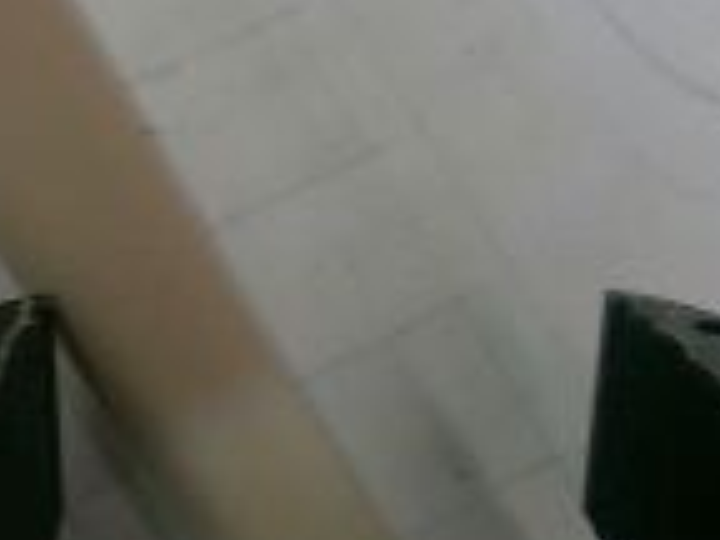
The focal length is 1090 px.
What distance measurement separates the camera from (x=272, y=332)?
0.114m

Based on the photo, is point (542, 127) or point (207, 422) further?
point (542, 127)

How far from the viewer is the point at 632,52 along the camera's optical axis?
0.132 meters

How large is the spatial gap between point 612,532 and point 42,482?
0.053 meters

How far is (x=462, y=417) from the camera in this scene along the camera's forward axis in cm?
11.5

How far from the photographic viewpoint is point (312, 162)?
121 millimetres

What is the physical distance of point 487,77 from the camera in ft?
0.420

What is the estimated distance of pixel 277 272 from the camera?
117 mm

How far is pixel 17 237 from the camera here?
0.097 m

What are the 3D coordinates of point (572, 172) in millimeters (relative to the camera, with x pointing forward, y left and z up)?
(126, -23, 11)

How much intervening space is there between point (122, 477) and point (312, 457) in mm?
19

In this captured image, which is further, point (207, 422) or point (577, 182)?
point (577, 182)

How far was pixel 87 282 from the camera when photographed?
94 millimetres

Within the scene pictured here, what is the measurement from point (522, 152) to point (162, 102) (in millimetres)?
40

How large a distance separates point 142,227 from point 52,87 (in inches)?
1.10

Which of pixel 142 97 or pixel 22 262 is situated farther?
pixel 142 97

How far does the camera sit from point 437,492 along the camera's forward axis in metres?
0.112

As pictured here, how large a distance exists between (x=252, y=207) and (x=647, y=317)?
4.6cm

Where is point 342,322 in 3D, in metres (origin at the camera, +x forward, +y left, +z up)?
(0.116, 0.002, -0.006)

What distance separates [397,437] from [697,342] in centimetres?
3.7

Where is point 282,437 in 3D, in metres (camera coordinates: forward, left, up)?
(0.102, 0.008, -0.016)
